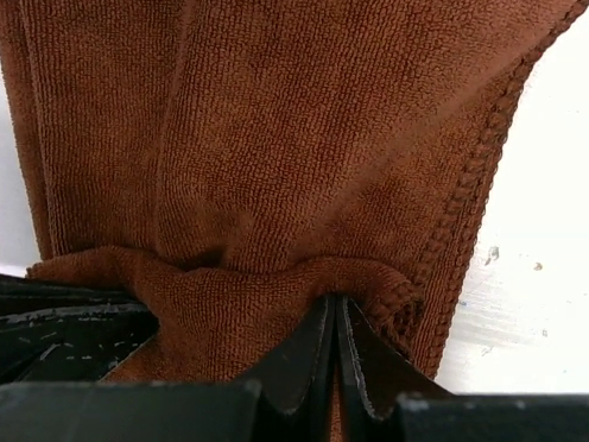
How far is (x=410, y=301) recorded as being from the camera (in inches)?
5.75

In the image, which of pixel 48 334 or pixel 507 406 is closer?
pixel 507 406

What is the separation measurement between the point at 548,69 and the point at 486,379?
0.356 feet

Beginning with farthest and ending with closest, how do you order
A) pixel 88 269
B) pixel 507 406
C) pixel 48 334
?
pixel 88 269 > pixel 48 334 > pixel 507 406

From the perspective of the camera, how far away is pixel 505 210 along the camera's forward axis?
0.141 metres

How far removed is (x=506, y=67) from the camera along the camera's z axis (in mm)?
122

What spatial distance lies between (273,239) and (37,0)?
8.9cm

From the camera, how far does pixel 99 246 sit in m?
0.163

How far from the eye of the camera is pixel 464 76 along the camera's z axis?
116mm

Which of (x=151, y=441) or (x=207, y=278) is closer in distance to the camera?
(x=151, y=441)

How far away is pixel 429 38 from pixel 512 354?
4.43 inches

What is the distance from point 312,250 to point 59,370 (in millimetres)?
82

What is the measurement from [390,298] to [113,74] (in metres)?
0.105

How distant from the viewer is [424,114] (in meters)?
0.121

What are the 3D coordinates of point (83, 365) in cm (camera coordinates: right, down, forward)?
(-6.5, 4.5, 14.7)

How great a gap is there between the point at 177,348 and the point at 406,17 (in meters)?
0.120

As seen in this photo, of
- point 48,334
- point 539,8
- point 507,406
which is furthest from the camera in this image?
point 48,334

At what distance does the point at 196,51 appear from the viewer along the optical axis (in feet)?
0.411

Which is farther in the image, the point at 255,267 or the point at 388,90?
the point at 255,267

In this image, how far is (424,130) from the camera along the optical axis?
127mm

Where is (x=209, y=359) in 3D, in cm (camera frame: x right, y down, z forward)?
(-2.7, 4.4, 14.8)

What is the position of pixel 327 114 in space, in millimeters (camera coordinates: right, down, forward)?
(9, -28, 123)

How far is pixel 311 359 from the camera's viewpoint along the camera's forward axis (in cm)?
9.0
